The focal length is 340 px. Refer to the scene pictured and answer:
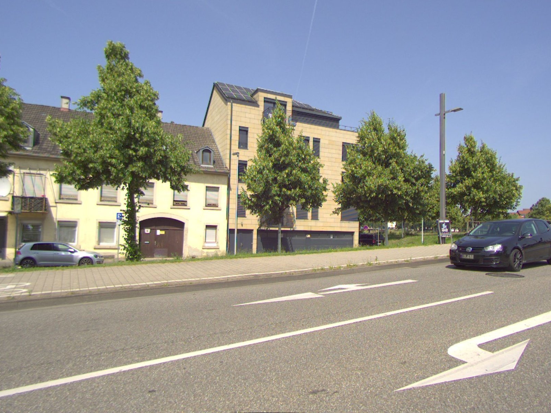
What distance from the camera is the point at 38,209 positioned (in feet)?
67.3

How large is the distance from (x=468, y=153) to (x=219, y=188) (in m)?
18.3

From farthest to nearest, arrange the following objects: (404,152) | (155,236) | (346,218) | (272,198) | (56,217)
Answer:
1. (346,218)
2. (155,236)
3. (56,217)
4. (404,152)
5. (272,198)

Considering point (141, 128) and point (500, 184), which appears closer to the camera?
point (141, 128)

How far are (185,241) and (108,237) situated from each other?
204 inches

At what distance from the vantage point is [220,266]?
9417 millimetres

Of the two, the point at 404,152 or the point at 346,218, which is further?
the point at 346,218

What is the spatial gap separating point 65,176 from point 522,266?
51.1 ft

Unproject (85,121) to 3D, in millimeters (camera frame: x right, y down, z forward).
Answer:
(-8330, -3579, 14817)

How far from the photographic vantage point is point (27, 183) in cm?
2117

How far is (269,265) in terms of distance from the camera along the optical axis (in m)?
9.81

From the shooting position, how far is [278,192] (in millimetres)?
16387

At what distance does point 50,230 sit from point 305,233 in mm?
19143

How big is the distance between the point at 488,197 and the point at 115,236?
83.1 ft

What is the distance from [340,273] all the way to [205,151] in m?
20.8

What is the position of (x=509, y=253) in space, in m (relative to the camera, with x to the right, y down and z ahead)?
(6.75, 1.31, 9.84)

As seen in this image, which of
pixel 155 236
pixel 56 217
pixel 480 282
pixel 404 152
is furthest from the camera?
pixel 155 236

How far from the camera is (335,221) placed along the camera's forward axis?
3123 cm

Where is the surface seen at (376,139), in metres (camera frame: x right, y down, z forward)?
(6.02, -3.86, 20.34)

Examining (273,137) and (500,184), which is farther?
(500,184)

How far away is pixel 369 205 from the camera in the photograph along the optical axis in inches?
818

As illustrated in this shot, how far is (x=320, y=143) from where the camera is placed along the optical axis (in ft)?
101

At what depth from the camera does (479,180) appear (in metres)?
22.1
